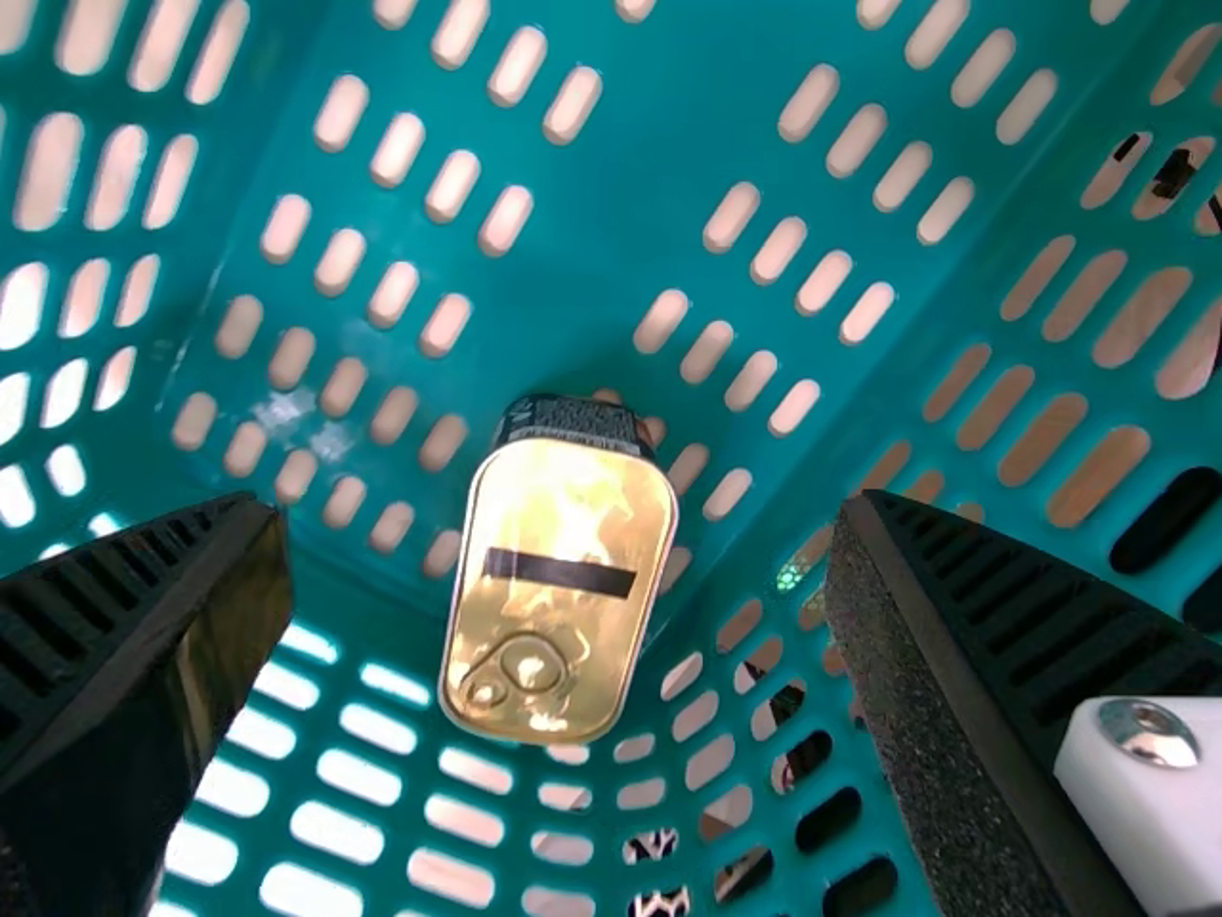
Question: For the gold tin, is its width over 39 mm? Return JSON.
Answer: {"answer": true}

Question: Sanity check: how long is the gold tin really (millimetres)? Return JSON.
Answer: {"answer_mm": 107}

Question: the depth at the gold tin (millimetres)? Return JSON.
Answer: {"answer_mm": 214}

